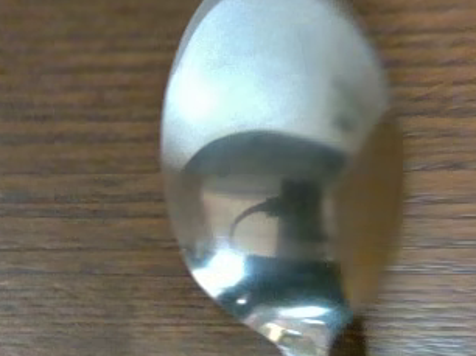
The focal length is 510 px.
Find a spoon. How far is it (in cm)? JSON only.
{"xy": [279, 132], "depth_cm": 8.5}
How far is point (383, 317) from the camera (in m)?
0.106
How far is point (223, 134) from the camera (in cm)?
8.6
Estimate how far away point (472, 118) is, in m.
0.097
